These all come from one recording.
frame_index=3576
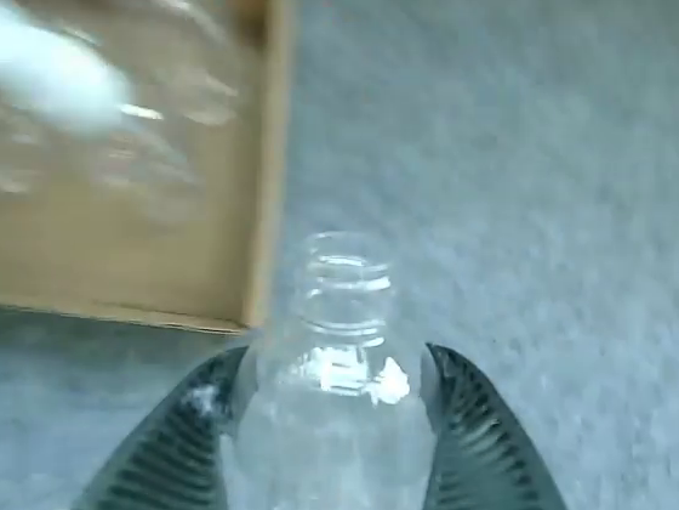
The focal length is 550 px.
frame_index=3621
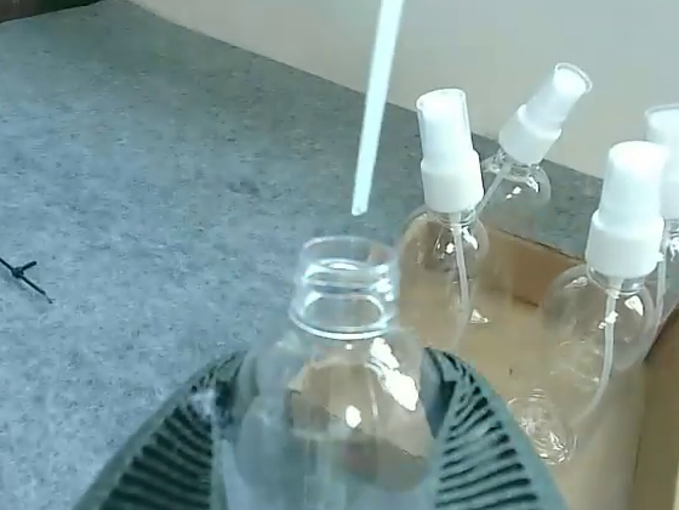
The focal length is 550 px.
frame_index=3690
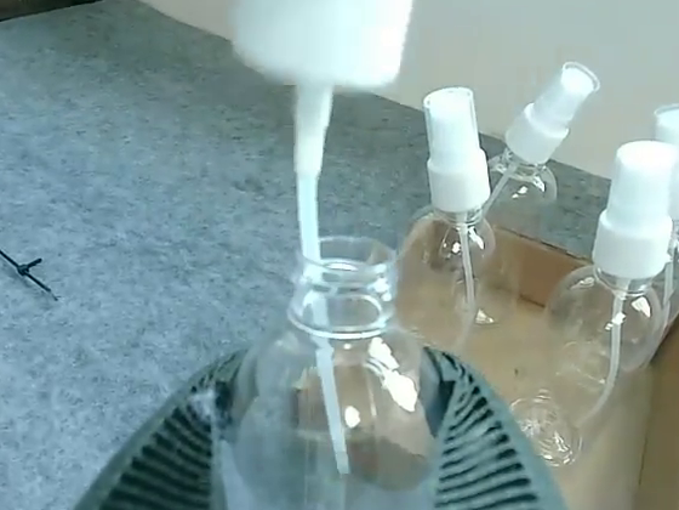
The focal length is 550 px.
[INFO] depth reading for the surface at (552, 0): 15.9 in.
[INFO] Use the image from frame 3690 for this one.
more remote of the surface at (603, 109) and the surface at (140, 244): The surface at (603, 109).
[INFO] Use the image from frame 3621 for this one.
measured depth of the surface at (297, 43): 21.9 in.
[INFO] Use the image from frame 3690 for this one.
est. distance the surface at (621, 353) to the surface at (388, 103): 14.5 in.
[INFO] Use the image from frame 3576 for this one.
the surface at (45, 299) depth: 10.0 in.
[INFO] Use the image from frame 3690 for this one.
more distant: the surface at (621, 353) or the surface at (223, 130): The surface at (223, 130).
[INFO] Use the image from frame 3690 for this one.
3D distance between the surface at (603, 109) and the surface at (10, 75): 20.0 in.
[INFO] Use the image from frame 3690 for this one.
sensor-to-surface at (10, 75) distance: 19.7 in.
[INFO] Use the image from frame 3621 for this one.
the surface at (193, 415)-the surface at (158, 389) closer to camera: The surface at (193, 415).
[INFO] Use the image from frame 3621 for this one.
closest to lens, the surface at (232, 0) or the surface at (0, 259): The surface at (0, 259).
